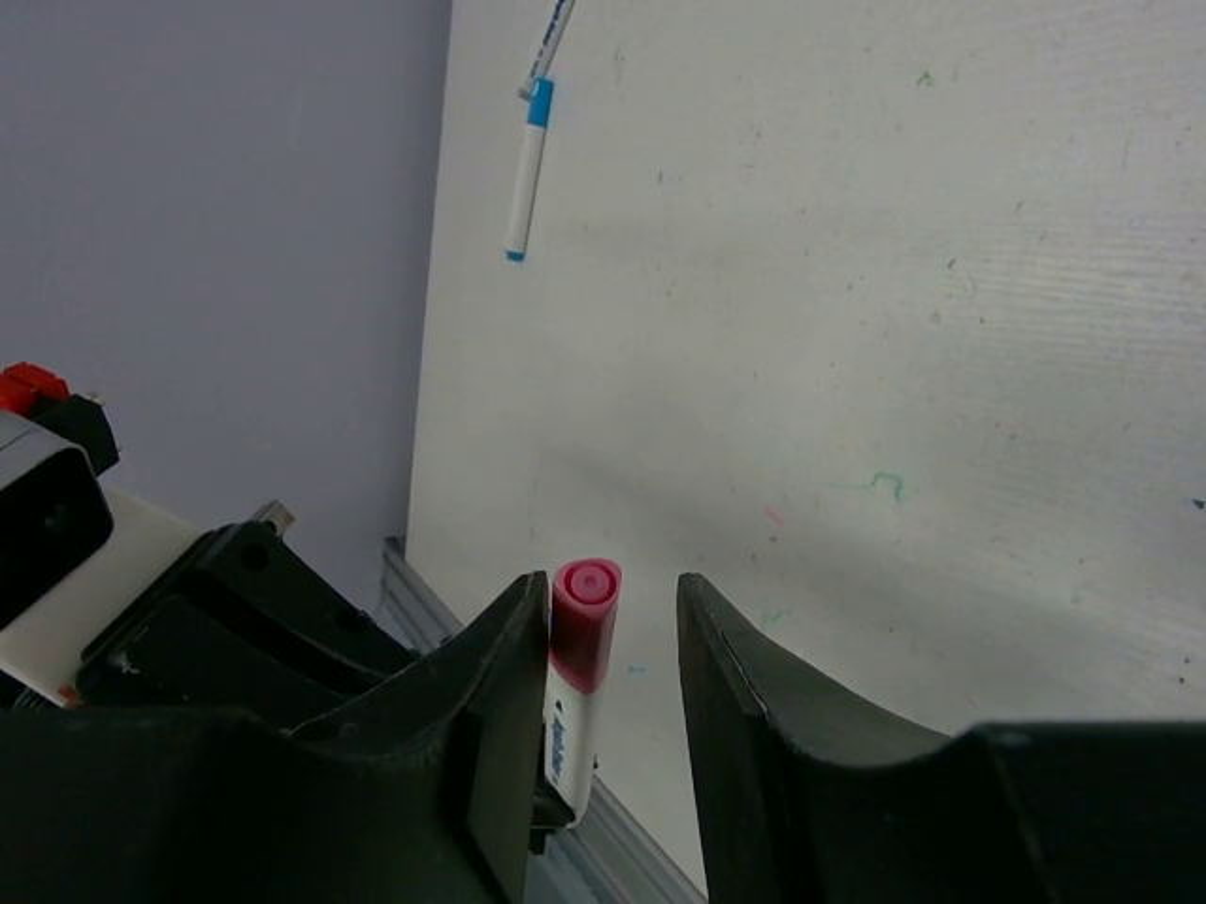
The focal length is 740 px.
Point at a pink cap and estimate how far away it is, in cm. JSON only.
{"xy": [585, 584], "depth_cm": 12.7}
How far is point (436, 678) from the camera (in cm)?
9.0
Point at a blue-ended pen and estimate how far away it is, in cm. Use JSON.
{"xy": [541, 98], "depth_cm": 50.1}
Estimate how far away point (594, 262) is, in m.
0.453
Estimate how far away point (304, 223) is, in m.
0.667
